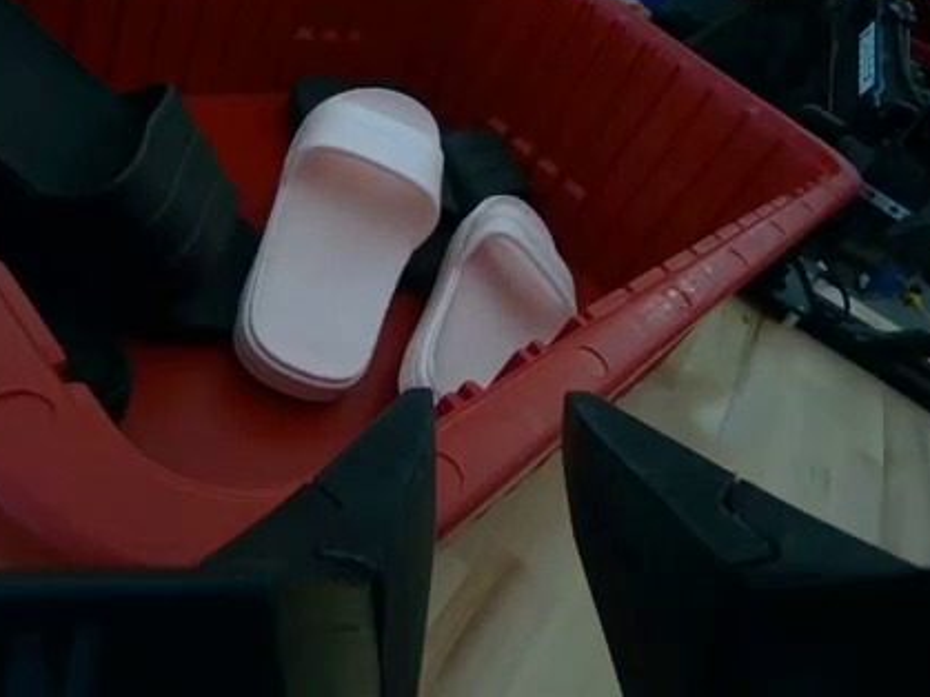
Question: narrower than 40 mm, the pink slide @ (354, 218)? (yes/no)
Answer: no

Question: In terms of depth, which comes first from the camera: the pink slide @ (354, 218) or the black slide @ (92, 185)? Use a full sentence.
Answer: Checking the pink slide @ (354, 218) against the black slide @ (92, 185), the one with less depth is the black slide.

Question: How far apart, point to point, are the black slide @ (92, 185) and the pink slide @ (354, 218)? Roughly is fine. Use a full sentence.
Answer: A string stretched from the black slide @ (92, 185) to the pink slide @ (354, 218) would measure 150 mm.

